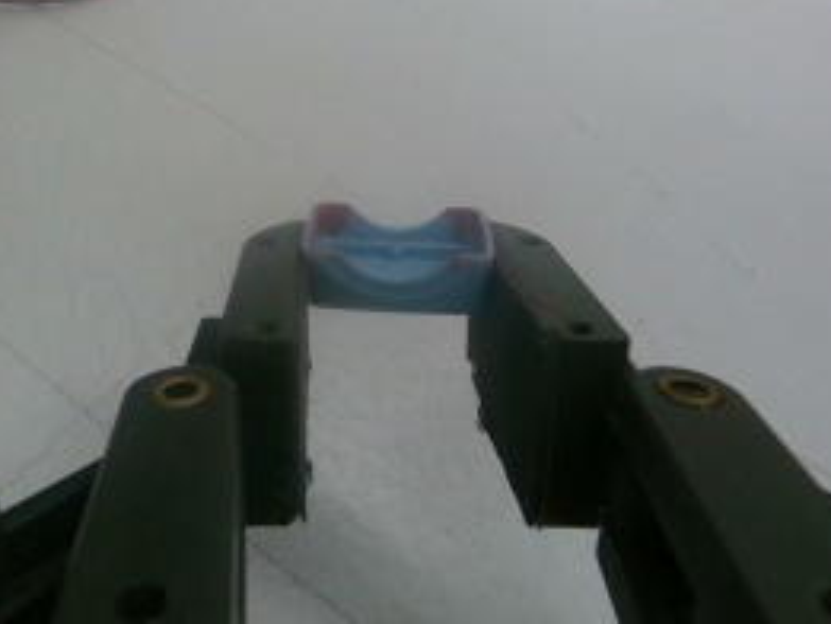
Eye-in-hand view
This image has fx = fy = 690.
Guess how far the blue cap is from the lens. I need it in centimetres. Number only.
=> 8
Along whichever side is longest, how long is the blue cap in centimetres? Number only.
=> 2
